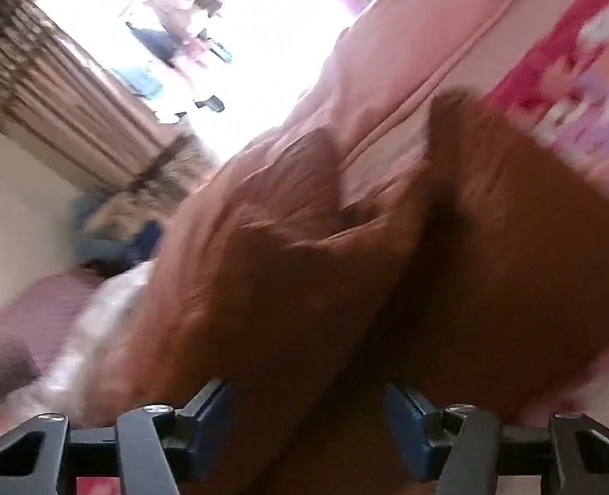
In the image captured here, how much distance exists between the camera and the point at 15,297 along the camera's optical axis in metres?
2.003

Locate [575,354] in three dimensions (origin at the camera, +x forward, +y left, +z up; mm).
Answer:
(182, -117, -44)

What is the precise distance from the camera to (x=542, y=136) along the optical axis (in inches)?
13.22

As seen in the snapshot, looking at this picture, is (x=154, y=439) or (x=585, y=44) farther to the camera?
(x=585, y=44)

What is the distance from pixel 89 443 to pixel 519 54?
2.023 ft

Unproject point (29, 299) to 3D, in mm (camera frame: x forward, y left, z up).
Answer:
(1969, 1262, -219)

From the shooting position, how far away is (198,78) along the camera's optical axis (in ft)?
10.209

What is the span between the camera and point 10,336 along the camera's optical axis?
1.719 m

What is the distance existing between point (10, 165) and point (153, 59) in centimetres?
116.4

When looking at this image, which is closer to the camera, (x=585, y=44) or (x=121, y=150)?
(x=585, y=44)

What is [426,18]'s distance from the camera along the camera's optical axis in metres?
0.735

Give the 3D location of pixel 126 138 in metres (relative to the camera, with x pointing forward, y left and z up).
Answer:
(2.443, 0.948, 0.593)

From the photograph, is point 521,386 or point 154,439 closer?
point 154,439

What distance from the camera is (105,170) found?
2.549 m

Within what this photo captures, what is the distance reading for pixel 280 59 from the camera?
9.891 ft

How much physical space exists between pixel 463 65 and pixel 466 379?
619mm

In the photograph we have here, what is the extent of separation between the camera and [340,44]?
0.901 m

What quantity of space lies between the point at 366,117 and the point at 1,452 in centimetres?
77.4

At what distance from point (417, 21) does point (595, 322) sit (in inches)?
27.86

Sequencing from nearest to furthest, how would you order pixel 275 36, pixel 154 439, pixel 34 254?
pixel 154 439, pixel 34 254, pixel 275 36

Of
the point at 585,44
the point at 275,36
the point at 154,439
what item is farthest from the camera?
the point at 275,36

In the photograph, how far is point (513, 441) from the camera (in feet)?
0.264

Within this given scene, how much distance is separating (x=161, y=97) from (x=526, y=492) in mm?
3276
